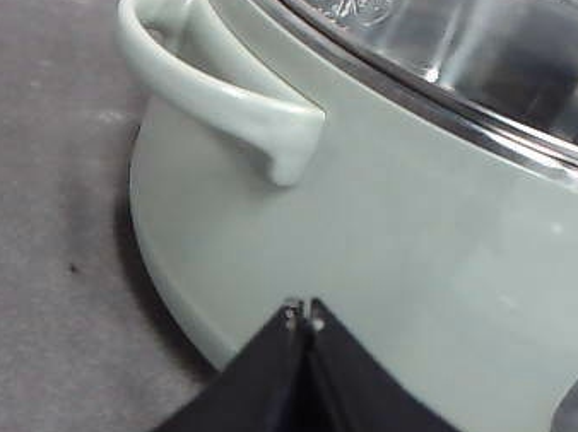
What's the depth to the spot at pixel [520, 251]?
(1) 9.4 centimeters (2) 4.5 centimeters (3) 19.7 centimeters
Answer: 3
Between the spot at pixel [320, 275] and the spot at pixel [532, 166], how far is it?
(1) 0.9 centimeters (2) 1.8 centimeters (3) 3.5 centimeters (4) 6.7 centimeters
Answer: 4
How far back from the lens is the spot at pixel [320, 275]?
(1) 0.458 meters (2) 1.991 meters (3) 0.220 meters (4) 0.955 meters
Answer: 3
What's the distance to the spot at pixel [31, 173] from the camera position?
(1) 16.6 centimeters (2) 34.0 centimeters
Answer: 2
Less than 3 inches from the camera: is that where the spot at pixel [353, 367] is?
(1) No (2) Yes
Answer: 1
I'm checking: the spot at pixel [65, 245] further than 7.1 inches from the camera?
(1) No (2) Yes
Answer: 2
